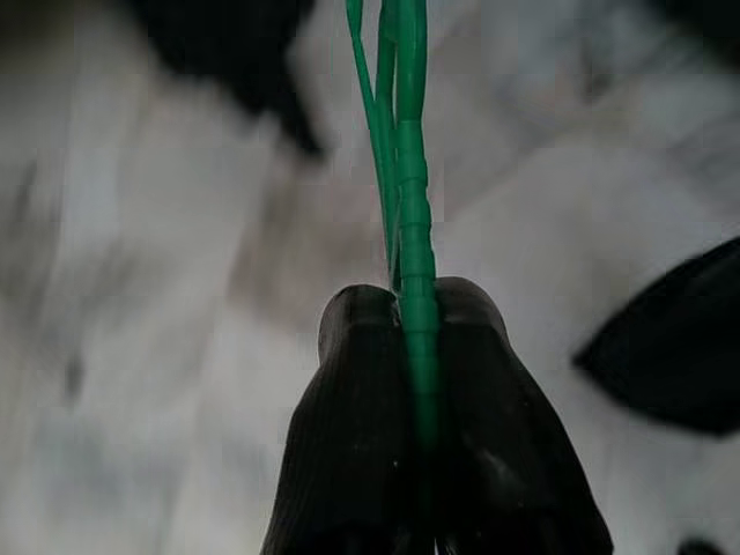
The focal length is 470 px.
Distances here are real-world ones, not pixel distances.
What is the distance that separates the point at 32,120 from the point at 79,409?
0.616 metres

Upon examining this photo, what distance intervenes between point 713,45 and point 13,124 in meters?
1.398

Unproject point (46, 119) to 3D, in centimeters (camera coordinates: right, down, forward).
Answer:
(-67.7, -32.6, 96.2)

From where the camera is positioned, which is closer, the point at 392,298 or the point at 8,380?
the point at 392,298

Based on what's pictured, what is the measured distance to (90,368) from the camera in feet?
2.576

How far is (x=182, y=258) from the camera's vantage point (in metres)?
0.827

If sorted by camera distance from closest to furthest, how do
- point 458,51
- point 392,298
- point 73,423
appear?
point 392,298 < point 73,423 < point 458,51

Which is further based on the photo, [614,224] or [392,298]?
[614,224]

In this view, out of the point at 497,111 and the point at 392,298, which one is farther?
the point at 497,111

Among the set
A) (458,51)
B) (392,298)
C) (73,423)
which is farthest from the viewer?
(458,51)

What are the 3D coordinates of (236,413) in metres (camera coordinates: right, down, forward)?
(-0.216, 0.211, 0.731)

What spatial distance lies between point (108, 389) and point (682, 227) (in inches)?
39.43

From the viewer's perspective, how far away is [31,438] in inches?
30.17

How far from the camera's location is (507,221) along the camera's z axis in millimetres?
814

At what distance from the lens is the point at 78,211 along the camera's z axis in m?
0.878

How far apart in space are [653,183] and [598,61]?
10.58 inches

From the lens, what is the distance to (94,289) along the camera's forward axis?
2.706 feet

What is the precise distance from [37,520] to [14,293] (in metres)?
0.386

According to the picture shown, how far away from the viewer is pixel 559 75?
2.935 feet

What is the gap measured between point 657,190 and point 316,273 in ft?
1.996

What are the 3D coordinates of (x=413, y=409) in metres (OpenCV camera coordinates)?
(0.005, 0.018, 0.064)

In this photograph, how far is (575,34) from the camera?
3.040 feet

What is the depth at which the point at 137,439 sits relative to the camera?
2.432ft
